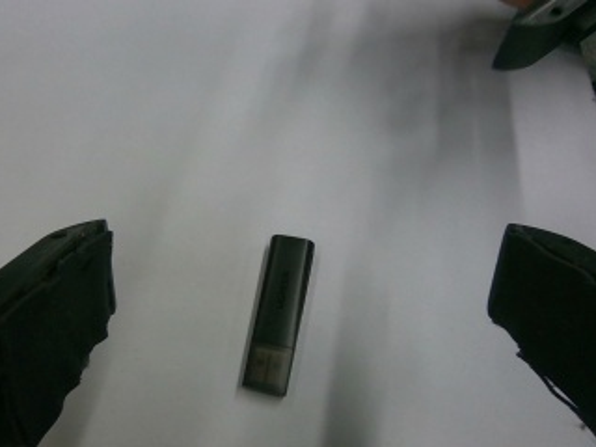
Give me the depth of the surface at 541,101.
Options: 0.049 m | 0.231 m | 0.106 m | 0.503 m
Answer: 0.231 m
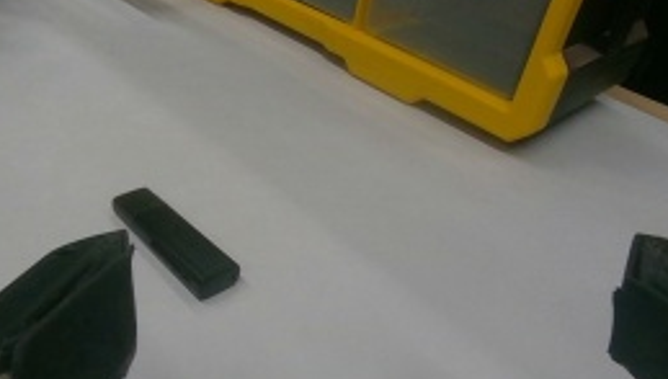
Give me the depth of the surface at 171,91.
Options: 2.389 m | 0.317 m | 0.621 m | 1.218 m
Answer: 0.317 m
